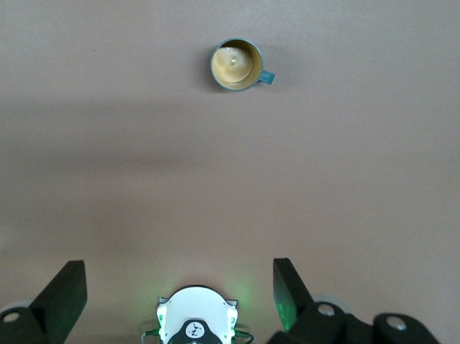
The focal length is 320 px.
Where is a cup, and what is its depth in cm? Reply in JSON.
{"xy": [237, 62], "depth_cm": 58.1}
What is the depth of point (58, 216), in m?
0.685
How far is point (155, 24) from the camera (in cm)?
56.7
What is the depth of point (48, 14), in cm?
56.7
